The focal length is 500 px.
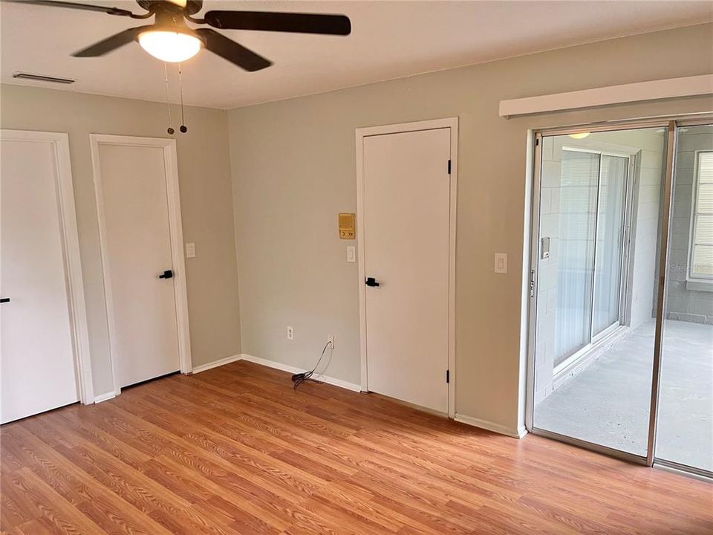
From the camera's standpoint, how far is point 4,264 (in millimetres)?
3529

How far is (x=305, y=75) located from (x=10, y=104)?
80.4 inches

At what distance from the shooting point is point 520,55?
296 cm

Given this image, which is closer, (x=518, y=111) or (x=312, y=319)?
(x=518, y=111)

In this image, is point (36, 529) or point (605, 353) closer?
point (36, 529)

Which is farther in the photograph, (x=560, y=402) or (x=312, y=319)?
(x=312, y=319)

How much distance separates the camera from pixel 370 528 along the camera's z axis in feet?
7.92

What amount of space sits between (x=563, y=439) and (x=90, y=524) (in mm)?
2757

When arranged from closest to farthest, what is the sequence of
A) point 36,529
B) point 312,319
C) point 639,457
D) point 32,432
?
point 36,529, point 639,457, point 32,432, point 312,319

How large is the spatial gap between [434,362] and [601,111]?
1939mm

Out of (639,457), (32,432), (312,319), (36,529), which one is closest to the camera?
(36,529)

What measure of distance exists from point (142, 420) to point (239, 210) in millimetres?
2079

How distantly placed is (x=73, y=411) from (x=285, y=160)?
8.58 feet

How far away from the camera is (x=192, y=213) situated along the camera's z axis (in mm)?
4539

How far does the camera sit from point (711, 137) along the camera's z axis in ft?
8.76

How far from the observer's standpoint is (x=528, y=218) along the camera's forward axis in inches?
123

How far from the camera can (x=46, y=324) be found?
3.77 meters

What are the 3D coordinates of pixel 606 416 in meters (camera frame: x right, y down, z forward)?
(1.66, 0.99, 3.31)

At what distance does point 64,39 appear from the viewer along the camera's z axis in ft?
8.31

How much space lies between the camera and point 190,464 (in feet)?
9.96

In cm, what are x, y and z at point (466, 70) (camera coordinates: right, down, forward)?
(70, -126, 321)

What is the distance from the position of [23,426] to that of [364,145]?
3.22 meters

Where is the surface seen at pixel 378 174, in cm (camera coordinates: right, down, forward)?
(16, -69, 371)
